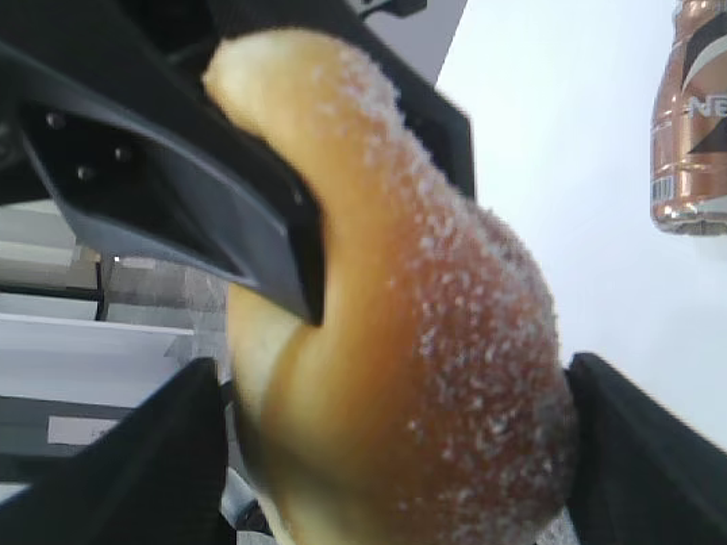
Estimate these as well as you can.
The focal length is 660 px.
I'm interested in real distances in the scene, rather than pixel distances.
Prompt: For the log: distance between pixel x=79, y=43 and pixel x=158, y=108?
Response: 1.9 cm.

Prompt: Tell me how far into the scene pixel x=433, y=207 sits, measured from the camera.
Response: 8.9 cm.

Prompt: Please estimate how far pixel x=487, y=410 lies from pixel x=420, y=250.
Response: 2.4 cm.

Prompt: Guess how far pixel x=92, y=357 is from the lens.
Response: 362.6 cm.

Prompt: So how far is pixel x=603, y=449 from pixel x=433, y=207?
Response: 4.3 cm.

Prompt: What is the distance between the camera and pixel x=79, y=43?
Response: 10.3 cm.

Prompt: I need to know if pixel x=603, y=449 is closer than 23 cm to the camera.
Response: Yes.

